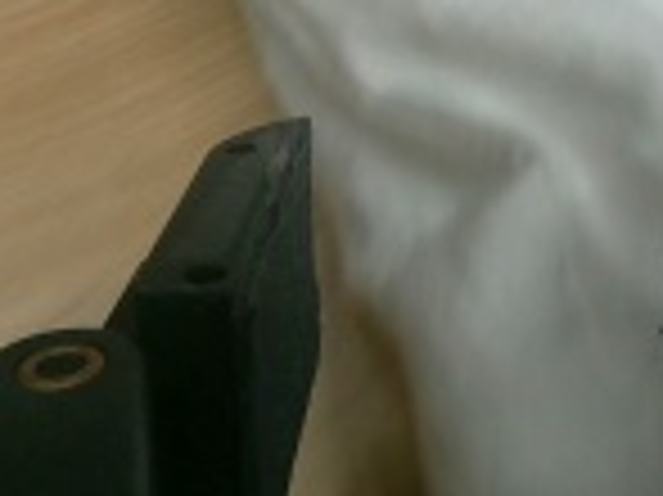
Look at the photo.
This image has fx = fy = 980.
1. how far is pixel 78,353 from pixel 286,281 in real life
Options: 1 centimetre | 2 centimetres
2 centimetres
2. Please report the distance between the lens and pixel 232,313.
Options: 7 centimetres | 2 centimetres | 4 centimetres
7 centimetres
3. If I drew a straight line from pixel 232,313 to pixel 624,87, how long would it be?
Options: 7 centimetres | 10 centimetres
10 centimetres
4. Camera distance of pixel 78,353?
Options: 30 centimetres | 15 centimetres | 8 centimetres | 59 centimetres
8 centimetres
